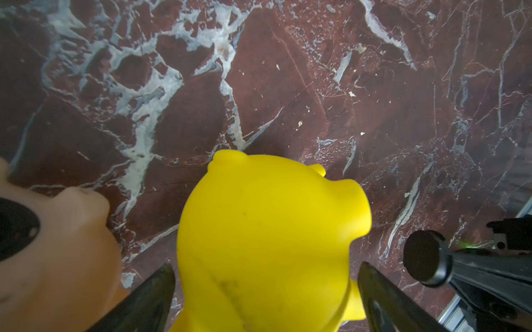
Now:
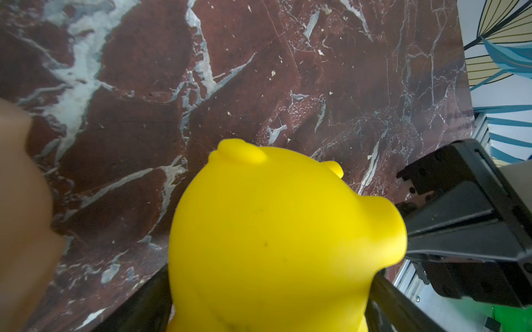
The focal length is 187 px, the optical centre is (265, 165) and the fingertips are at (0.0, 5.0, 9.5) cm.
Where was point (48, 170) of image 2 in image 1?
[119, 225]
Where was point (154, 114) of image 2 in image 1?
[193, 174]
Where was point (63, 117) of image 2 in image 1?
[128, 184]
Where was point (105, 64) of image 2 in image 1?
[157, 139]
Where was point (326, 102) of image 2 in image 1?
[357, 143]
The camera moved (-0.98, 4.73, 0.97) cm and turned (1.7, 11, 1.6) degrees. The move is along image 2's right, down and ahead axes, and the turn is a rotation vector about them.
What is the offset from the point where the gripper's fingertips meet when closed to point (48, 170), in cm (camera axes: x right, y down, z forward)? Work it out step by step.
Same point in image 1: (119, 225)
Lens distortion: small
With the camera's turn undone = (119, 225) rotated by (-1.7, -11, -1.6) degrees = (50, 250)
Shift in y = 250 − 170 = 80 px
Pixels from centre = 250 − 165 = 85 px
Depth = (focal length × move down − pixels from centre × move ahead) ÷ shift = (187 × 4.73 − 85 × 0.97) ÷ 80 = (884.51 − 82.45) ÷ 80 = 802.06 ÷ 80 = 10.0 cm
Right of the camera = (x − centre x) × depth ÷ focal length = (48 − 265) × 10.0 ÷ 187 = -11.6 cm
Down from the camera = (y − centre y) × depth ÷ focal length = (170 − 165) × 10.0 ÷ 187 = 0.3 cm
Offset = (right, down, depth) − fingertips = (-11.6, 0.3, 10.0) − (0.0, 5.0, 9.5) = (-11.6, -4.7, 0.5) cm
Is that point where the fingertips would close? no
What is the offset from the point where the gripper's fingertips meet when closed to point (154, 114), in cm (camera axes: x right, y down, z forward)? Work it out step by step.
Same point in image 1: (193, 174)
Lens distortion: small
With the camera's turn undone = (193, 174) rotated by (-1.7, -11, -1.6) degrees = (148, 184)
Shift in y = 184 − 114 = 70 px
Pixels from centre = 184 − 165 = 19 px
Depth = (focal length × move down − pixels from centre × move ahead) ÷ shift = (187 × 4.73 − 19 × 0.97) ÷ 70 = (884.51 − 18.43) ÷ 70 = 866.08 ÷ 70 = 12.4 cm
Right of the camera ≈ -7.4 cm
Down from the camera ≈ -3.2 cm
Offset = (right, down, depth) − fingertips = (-7.4, -3.2, 12.4) − (0.0, 5.0, 9.5) = (-7.4, -8.2, 2.9) cm
Is that point where the fingertips would close? no
